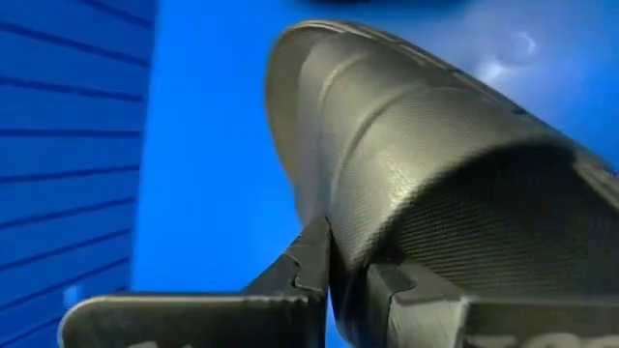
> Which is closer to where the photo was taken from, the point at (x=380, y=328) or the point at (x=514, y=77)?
point at (x=380, y=328)
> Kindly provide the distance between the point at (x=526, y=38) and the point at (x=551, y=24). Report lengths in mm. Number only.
12
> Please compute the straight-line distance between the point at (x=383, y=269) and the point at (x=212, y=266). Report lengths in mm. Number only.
211
